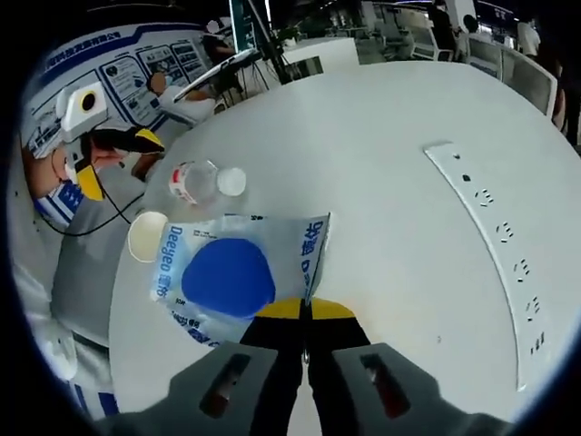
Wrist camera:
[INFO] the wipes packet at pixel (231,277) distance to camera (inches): 6.2
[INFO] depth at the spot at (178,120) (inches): 49.1
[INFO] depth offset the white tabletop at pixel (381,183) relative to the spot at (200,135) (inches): -10.8
